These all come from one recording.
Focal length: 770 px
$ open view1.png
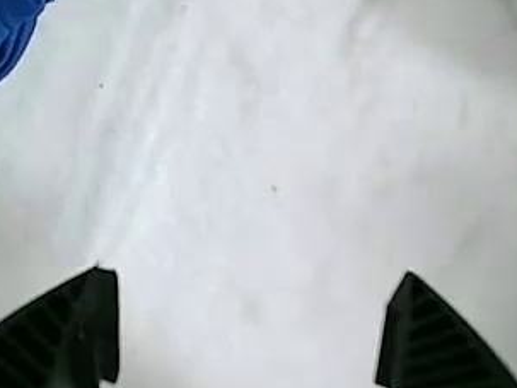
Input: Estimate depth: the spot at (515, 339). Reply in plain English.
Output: It's about 23.7 cm away.
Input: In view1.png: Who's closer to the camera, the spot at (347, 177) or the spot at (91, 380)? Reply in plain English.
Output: I'd say the spot at (91, 380).
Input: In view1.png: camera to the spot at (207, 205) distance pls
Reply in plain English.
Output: Roughly 20.9 cm.
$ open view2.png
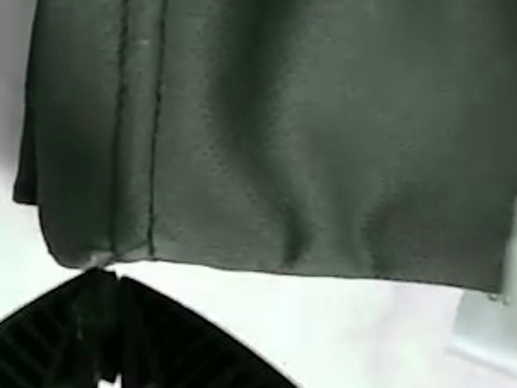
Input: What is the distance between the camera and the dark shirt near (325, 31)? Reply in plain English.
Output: Approximately 12.4 cm.
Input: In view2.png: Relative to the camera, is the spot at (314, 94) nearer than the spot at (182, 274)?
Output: yes
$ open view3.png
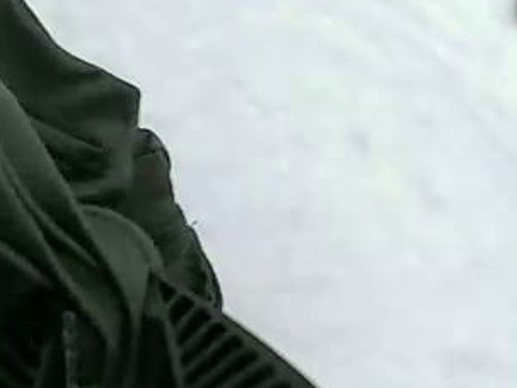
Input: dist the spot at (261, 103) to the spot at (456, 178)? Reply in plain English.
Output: Roughly 5.9 cm in a straight line.
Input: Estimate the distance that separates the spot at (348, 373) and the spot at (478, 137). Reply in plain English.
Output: Looks like 7.6 cm.
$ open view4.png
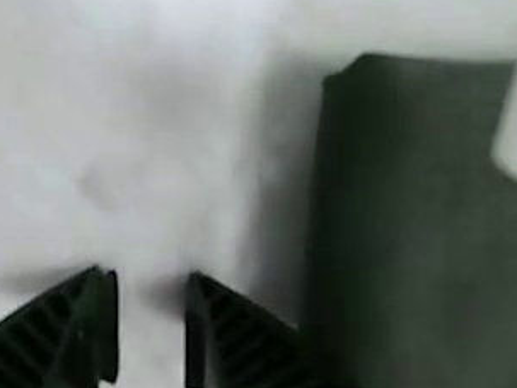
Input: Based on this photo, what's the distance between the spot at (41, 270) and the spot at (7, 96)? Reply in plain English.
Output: Looks like 3.1 cm.
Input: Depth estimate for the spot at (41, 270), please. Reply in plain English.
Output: Close to 12.2 cm.
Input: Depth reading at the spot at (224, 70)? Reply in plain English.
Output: 10.9 cm, roughly.
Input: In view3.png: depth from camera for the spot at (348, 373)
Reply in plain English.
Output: Looks like 22.8 cm.
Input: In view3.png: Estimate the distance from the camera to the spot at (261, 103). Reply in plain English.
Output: Its depth is about 21.8 cm.
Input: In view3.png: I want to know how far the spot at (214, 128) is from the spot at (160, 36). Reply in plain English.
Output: I get 3.0 cm.
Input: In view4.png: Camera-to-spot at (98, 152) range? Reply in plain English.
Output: Maybe 11.3 cm.
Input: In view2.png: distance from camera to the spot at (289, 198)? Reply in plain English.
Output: Estimated at 13.3 cm.
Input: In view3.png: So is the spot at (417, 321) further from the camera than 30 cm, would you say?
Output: no
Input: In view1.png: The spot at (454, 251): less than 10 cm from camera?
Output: no
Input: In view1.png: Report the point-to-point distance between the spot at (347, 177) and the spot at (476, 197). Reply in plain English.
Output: I get 3.6 cm.
